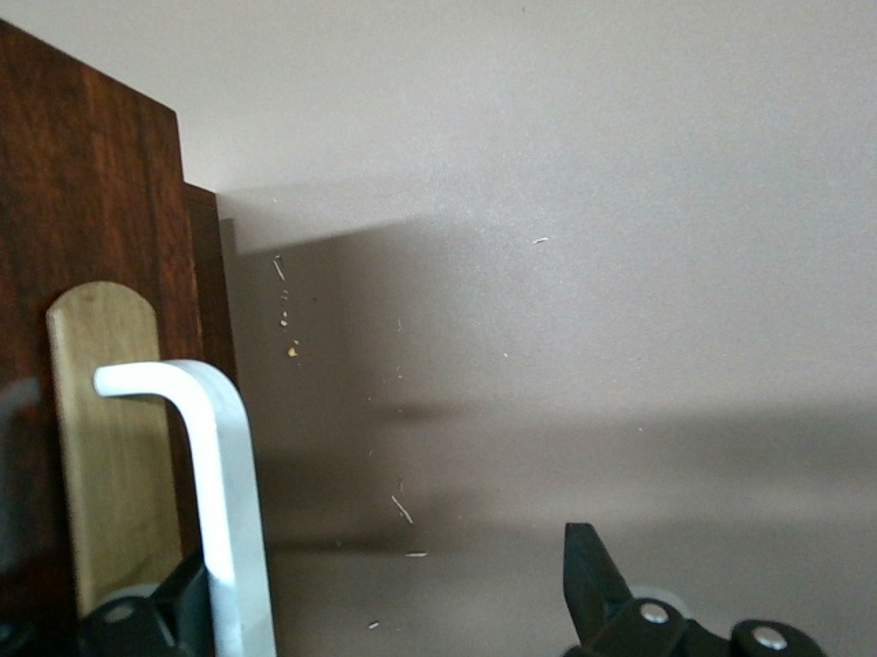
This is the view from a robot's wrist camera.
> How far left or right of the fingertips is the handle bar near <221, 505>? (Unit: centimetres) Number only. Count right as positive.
-4.1
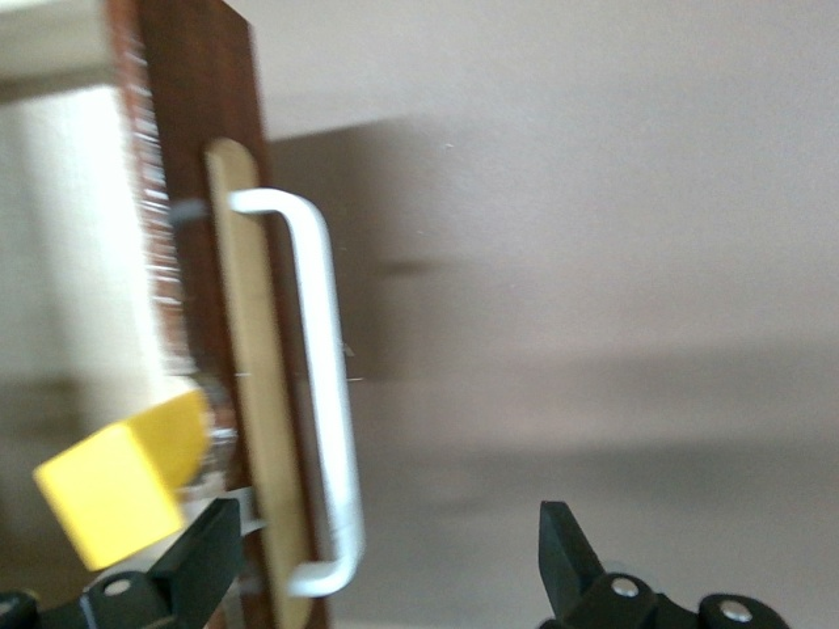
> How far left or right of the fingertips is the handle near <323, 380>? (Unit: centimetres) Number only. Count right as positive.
-3.0
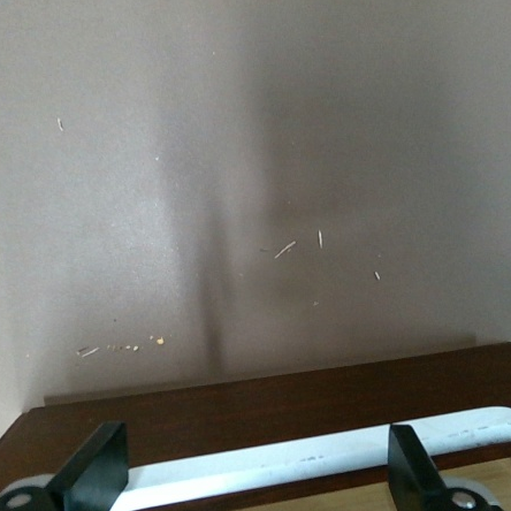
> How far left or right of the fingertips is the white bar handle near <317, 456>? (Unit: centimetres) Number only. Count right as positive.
2.2
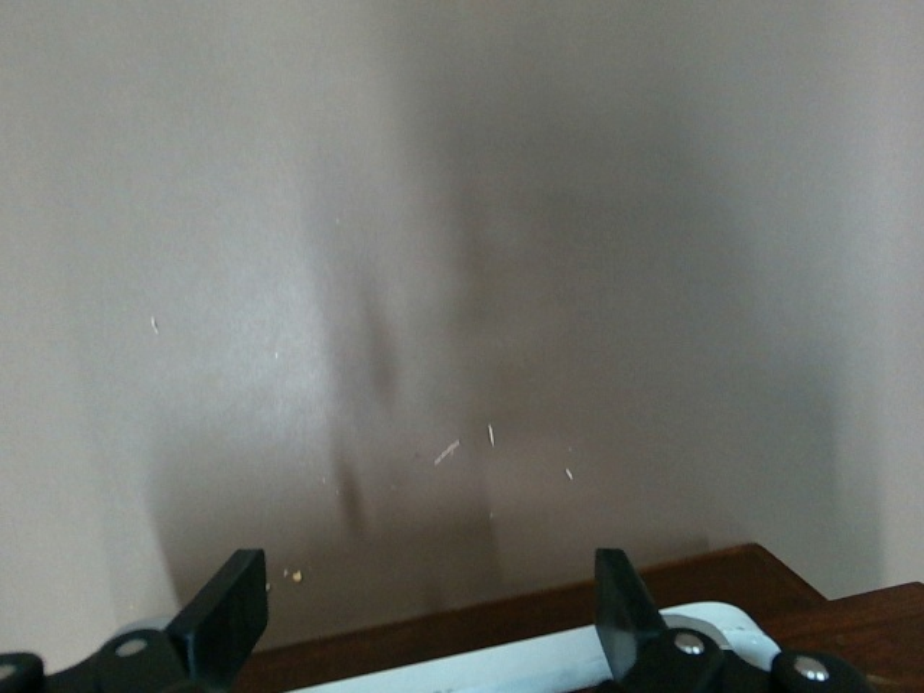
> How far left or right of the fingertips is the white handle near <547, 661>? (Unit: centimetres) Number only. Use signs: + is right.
3.7
